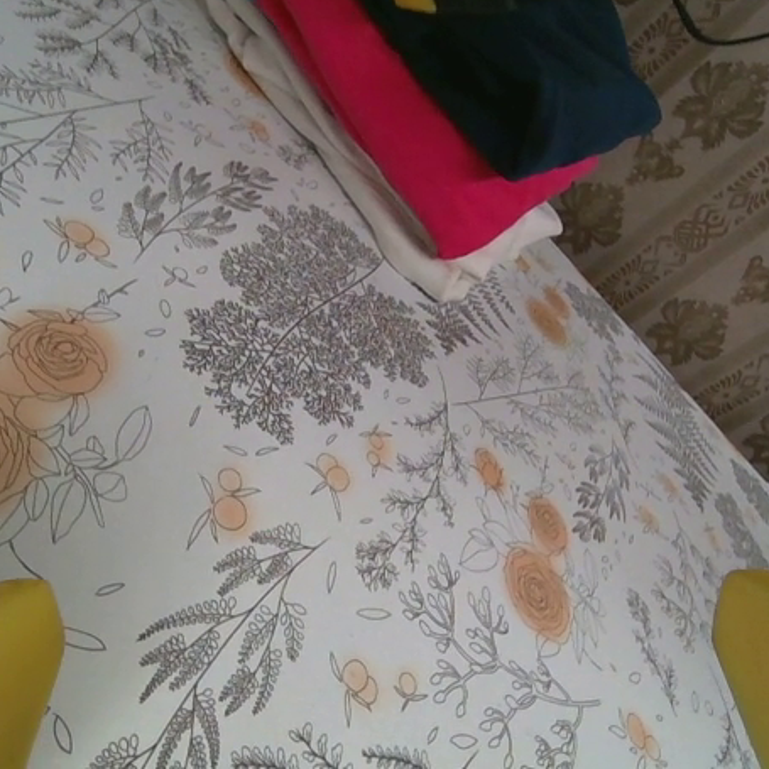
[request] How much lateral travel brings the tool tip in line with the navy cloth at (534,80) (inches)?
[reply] Right by 3 inches.
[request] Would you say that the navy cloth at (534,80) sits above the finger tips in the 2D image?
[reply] Yes.
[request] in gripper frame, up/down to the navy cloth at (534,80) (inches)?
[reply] Up by 2 inches.
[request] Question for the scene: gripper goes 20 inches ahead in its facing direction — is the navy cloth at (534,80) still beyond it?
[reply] No.
